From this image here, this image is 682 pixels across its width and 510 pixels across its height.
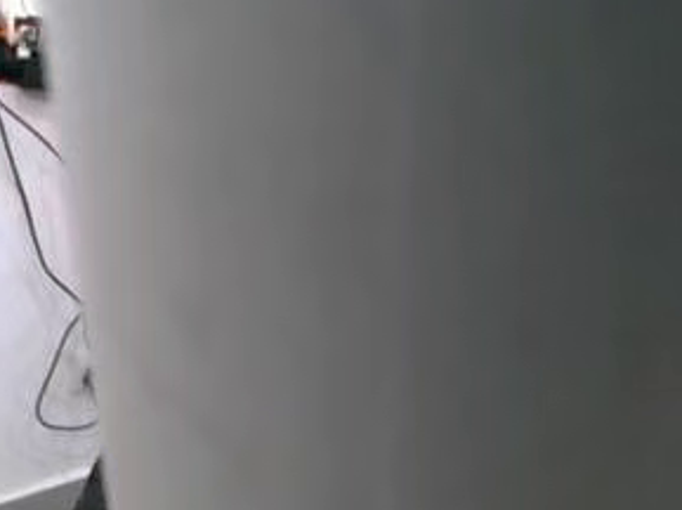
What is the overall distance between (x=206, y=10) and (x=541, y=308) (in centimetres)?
2.4

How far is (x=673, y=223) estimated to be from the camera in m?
0.050

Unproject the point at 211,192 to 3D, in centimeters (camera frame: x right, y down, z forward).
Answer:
(-0.7, -0.3, 5.3)

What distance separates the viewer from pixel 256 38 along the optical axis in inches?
2.01

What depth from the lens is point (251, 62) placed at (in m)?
0.051

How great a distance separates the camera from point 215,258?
5.4 centimetres

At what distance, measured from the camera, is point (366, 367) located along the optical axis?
0.052 meters

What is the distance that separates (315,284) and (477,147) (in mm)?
11

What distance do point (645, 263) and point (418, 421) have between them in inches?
0.57

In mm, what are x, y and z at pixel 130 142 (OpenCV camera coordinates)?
(-12, -6, 55)

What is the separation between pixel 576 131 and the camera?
0.049m

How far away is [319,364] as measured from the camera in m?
0.052

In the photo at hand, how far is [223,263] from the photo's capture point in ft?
0.176

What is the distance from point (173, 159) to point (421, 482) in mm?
23

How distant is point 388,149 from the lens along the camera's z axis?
0.050 metres

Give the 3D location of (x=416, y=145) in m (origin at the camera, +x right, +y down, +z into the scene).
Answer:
(0.004, -0.005, 0.050)

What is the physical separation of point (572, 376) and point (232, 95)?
0.077ft
